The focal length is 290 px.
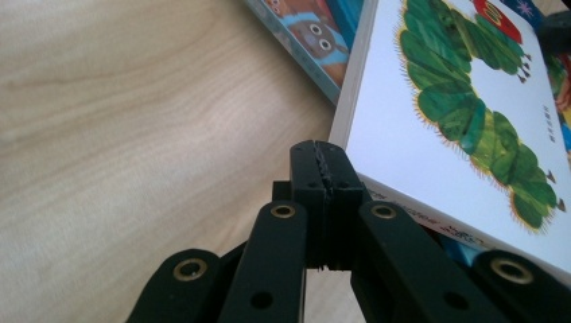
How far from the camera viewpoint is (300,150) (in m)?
0.100

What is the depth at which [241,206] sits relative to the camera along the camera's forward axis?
0.127 metres

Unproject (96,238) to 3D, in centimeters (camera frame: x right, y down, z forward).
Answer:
(-6.7, 2.8, 10.3)

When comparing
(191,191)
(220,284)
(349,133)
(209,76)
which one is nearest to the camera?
(220,284)

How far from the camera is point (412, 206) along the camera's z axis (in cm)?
9.7

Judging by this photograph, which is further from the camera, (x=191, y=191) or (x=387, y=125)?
(x=191, y=191)

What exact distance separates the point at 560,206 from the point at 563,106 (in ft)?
0.380

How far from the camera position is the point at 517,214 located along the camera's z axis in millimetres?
123

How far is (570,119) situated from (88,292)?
11.65 inches

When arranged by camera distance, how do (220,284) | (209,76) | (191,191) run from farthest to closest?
1. (209,76)
2. (191,191)
3. (220,284)

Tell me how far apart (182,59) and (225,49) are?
0.078 feet

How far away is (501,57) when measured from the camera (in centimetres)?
16.9

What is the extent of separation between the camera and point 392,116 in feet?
0.331

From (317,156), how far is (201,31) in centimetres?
10.2

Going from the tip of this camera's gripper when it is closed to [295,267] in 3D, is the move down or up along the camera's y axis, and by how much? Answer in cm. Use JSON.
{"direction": "down", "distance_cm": 1.8}

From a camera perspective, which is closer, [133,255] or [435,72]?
[133,255]

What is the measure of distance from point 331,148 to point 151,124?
7.9 centimetres

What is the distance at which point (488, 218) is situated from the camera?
11.6cm

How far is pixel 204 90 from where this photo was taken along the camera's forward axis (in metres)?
0.139

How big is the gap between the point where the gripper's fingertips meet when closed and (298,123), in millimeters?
47

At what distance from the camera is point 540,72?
0.183m

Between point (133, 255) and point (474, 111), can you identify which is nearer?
point (133, 255)

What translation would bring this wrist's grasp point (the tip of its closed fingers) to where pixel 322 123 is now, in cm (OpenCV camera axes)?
(1.0, -2.3, 4.7)

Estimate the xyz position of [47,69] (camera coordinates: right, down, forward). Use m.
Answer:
(-0.096, -0.037, 0.117)

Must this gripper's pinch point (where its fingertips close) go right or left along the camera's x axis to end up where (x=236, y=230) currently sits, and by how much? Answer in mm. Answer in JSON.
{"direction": "left", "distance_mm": 30}

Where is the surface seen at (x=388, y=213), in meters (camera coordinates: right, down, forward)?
(0.025, 0.013, 0.072)

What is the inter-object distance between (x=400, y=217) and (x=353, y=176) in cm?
1.7
